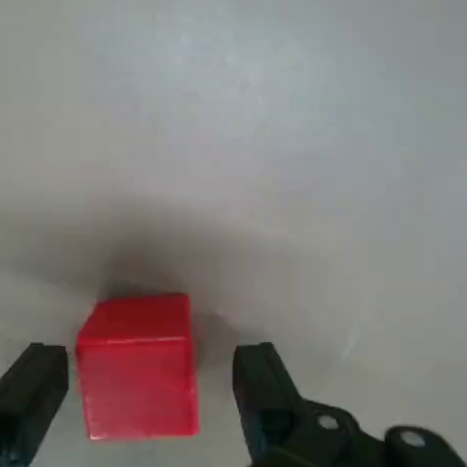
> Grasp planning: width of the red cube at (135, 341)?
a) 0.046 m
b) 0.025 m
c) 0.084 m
a
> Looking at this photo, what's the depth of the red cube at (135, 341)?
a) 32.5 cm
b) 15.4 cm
b
